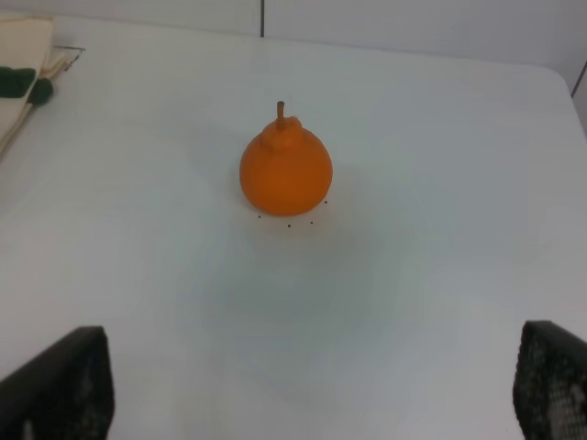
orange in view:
yes
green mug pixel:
not in view
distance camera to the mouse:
mouse not visible
